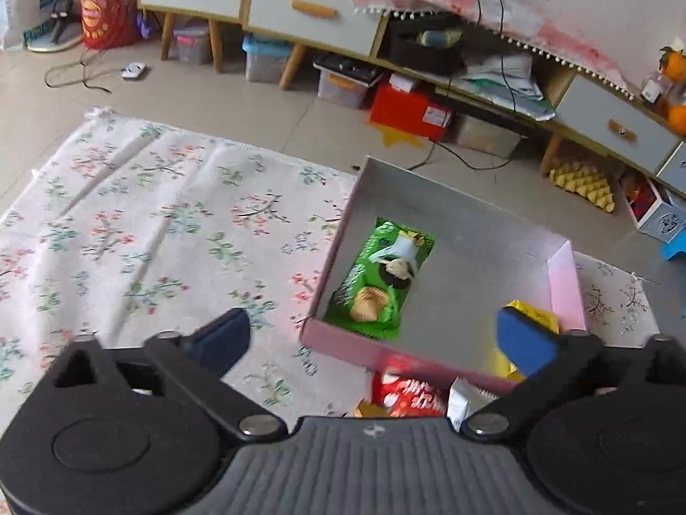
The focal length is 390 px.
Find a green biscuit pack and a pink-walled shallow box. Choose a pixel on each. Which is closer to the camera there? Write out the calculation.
Green biscuit pack: at (381, 277), depth: about 28.7 cm
Pink-walled shallow box: at (347, 338), depth: about 25.2 cm
Compare the depths: 25.2 < 28.7
Closer to the camera: pink-walled shallow box
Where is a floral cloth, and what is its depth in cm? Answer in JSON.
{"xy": [142, 205], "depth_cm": 31.3}
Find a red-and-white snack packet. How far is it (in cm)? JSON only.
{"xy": [409, 395], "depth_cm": 25.3}
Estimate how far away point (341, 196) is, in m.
0.394
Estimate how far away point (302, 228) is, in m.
0.351
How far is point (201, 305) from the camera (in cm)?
27.2
